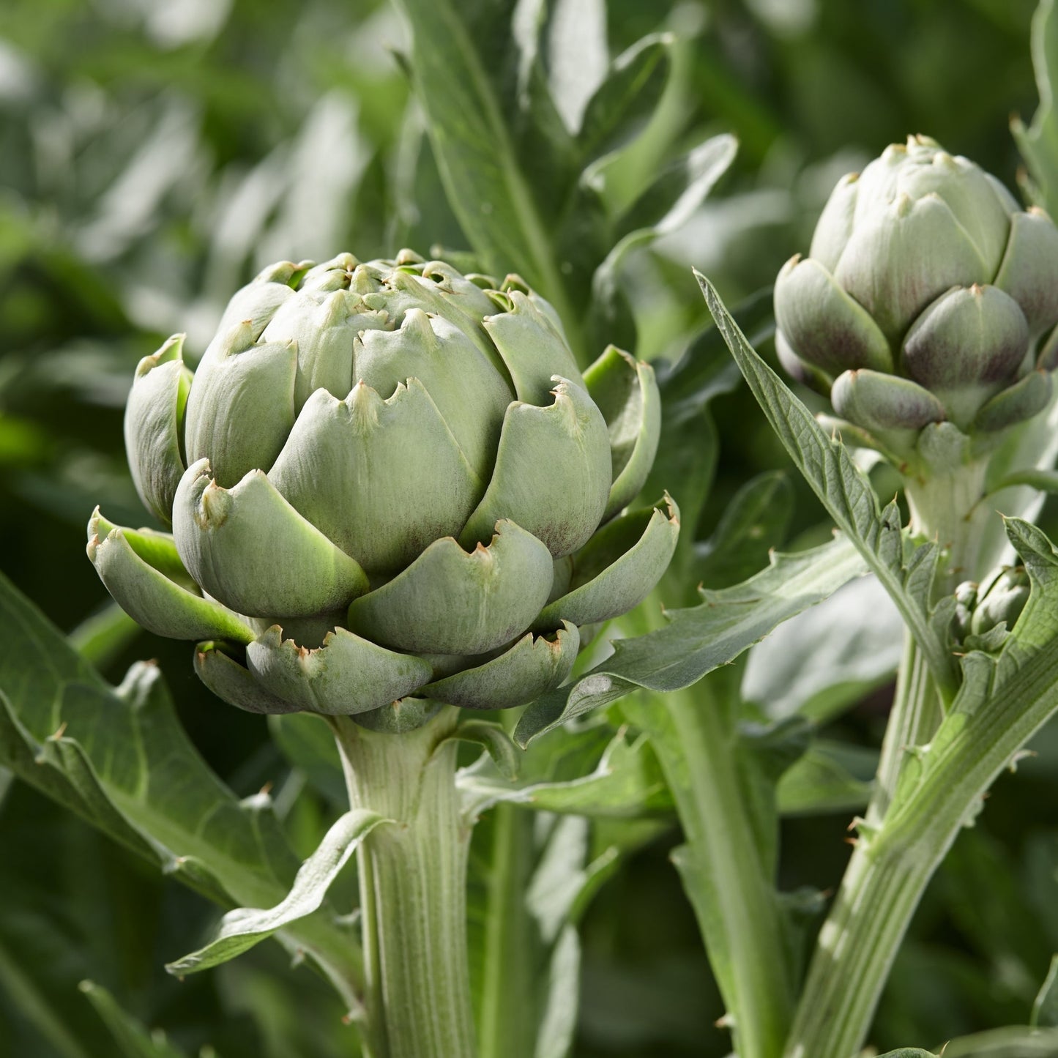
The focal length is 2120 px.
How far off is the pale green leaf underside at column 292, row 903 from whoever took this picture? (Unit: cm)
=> 41.6 cm.
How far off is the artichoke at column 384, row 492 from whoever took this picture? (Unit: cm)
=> 39.3 cm.
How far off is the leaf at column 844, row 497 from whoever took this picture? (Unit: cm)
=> 41.7 cm.
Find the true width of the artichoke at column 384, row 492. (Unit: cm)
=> 11.0 cm.
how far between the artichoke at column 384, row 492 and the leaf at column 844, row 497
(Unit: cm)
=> 9.2 cm.
